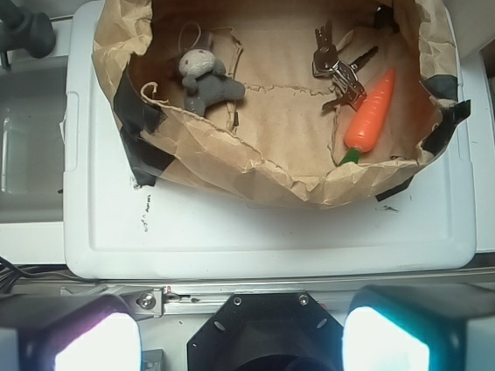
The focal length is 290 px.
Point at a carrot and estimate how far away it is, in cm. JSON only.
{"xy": [369, 108], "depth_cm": 26.5}
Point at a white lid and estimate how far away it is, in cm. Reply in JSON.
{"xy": [272, 234], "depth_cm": 28.1}
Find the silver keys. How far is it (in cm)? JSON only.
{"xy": [336, 66], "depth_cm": 27.9}
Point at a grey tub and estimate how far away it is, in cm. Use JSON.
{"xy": [10, 162], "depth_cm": 34.4}
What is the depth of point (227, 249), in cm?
28.1
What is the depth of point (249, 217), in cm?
28.2
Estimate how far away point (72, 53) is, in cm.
29.7
